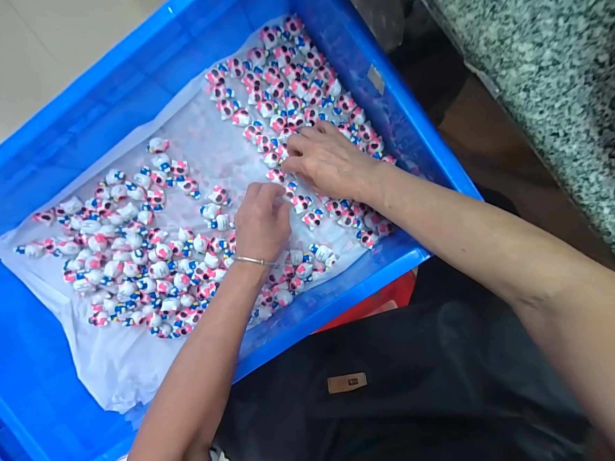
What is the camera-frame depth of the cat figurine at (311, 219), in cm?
42.9
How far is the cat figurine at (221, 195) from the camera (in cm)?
43.5
